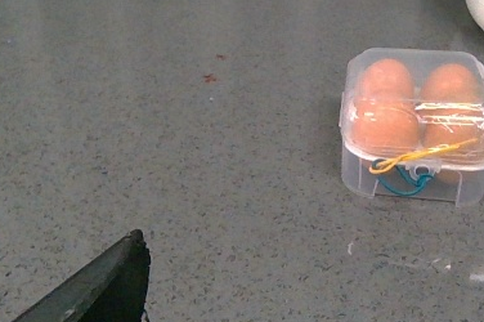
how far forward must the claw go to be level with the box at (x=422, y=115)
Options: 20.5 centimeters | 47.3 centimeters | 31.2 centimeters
20.5 centimeters
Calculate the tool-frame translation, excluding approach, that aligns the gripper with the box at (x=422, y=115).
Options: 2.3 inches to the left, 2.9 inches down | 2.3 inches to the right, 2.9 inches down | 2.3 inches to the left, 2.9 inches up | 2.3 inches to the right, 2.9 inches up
2.3 inches to the right, 2.9 inches down
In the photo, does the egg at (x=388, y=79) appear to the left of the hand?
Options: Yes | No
No
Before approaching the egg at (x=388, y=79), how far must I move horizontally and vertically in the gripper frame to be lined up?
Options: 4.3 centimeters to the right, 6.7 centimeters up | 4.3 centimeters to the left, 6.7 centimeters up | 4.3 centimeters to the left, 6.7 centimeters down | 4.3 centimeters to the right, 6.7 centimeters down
4.3 centimeters to the right, 6.7 centimeters down
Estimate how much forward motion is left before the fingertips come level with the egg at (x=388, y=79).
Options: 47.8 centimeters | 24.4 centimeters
24.4 centimeters
